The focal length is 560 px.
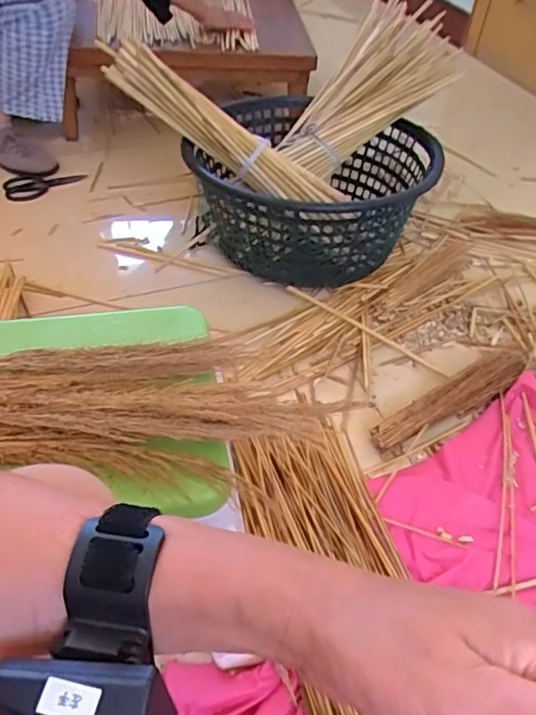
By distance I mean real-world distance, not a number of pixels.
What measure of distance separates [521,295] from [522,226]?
0.237 m

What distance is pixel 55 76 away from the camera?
1316mm

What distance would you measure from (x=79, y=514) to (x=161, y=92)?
994 millimetres

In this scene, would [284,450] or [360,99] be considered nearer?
[284,450]

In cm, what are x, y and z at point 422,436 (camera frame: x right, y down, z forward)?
(24.5, 12.6, 88.8)

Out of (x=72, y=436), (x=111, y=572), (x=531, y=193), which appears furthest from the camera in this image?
(x=531, y=193)

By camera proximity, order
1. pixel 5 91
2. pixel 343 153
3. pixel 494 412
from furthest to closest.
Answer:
1. pixel 5 91
2. pixel 343 153
3. pixel 494 412

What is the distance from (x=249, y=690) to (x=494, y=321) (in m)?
0.795

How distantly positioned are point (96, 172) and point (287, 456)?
99.3 cm

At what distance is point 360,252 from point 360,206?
0.436 ft

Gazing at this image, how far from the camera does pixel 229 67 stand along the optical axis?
145.6 centimetres

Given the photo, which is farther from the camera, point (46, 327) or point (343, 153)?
point (343, 153)

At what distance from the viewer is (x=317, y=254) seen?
1.035 m

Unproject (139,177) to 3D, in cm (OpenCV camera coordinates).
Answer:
(-32.6, -45.6, 142.4)

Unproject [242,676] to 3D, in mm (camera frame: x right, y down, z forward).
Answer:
(-29, 361, 635)

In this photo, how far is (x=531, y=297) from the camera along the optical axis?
1.152 metres

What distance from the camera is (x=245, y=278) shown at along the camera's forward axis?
45.61 inches

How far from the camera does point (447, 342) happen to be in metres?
1.055

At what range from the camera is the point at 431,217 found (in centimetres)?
131.5

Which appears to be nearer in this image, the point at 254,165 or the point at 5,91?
the point at 254,165

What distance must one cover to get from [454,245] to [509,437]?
513mm

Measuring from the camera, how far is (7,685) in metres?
0.217

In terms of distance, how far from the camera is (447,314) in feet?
3.583
